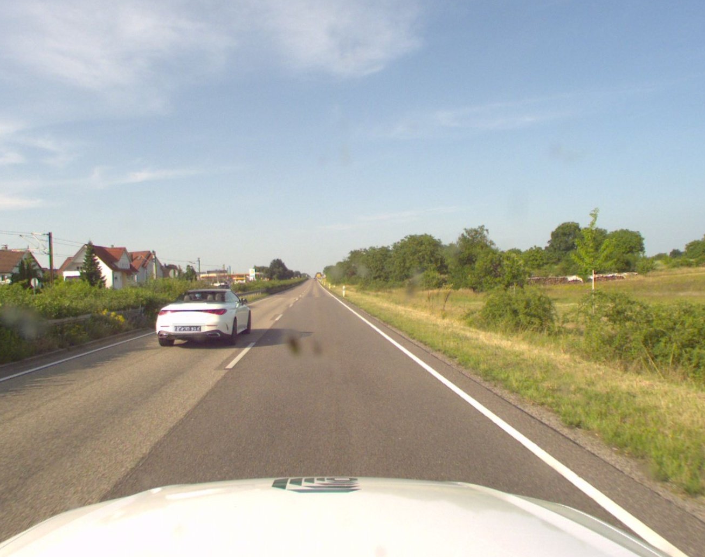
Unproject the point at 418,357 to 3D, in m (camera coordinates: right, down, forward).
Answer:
(1.24, 1.53, 10.37)

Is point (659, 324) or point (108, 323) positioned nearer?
point (659, 324)

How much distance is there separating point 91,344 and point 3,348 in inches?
142

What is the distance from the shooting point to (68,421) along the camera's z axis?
5.54 metres

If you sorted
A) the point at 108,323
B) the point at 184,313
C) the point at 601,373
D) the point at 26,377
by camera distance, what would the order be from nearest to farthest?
the point at 26,377, the point at 601,373, the point at 184,313, the point at 108,323

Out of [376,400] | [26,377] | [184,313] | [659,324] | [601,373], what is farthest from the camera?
[659,324]

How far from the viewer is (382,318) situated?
2089cm

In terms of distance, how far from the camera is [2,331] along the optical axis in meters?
9.48

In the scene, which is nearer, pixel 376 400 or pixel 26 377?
pixel 376 400

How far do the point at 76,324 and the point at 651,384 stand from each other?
11699 mm

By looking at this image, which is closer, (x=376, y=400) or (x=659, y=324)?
(x=376, y=400)

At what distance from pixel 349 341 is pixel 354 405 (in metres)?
6.83

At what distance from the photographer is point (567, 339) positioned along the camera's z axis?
16.2 m

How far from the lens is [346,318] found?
68.8 feet

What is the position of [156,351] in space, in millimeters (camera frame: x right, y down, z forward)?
(-4369, 1600, 11195)

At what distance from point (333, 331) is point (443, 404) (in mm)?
9435

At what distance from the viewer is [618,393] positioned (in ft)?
24.2

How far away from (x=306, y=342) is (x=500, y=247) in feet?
135

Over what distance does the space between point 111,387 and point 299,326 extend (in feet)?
34.3

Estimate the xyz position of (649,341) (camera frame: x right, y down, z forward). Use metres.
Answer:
(6.36, 1.35, 11.96)

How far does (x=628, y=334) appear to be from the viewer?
1214cm

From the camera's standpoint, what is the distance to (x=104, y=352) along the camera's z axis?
37.1 feet

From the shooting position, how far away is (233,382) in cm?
788
